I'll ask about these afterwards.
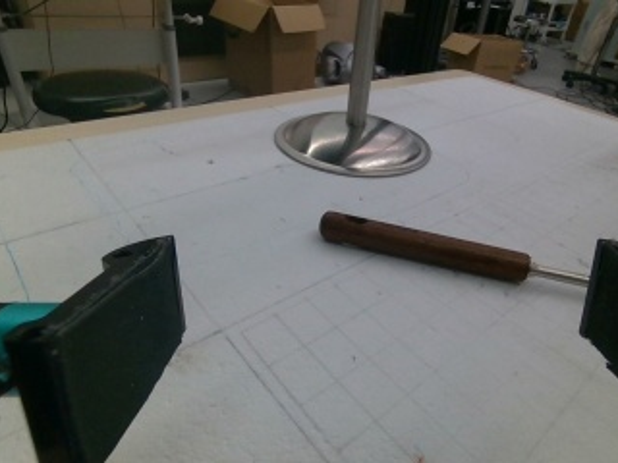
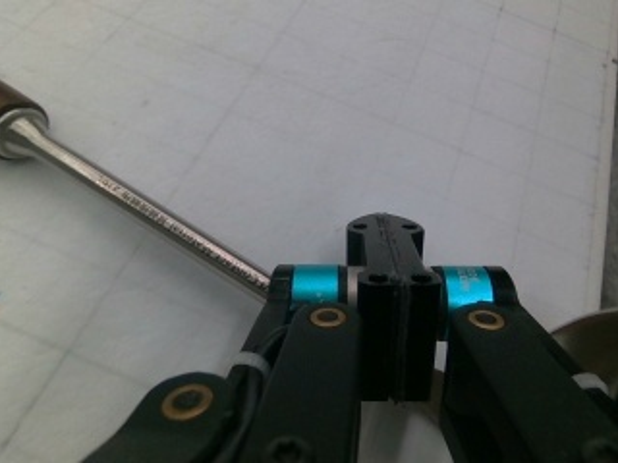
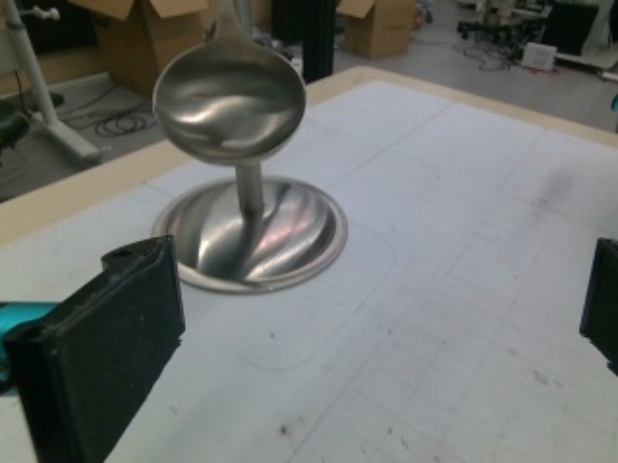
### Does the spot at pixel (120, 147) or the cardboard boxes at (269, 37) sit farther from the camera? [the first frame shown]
The cardboard boxes at (269, 37).

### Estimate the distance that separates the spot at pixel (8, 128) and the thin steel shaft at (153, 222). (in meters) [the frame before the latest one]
Close to 0.045 metres.

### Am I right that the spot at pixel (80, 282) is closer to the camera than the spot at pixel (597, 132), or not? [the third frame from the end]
yep

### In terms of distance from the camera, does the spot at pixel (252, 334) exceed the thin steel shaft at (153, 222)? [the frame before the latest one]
nope

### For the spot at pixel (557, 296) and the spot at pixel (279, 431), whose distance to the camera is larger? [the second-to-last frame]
The more distant is the spot at pixel (557, 296).

